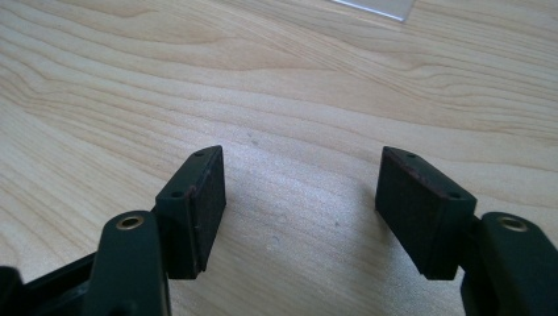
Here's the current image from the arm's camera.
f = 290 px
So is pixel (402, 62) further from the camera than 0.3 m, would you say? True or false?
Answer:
false
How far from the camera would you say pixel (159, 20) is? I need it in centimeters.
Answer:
16.4 cm
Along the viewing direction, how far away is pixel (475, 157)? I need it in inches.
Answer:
4.9 in
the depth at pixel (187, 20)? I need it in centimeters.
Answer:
16.3 cm
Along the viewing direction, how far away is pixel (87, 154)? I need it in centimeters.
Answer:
12.4 cm
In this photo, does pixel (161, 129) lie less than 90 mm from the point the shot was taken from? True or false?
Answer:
false
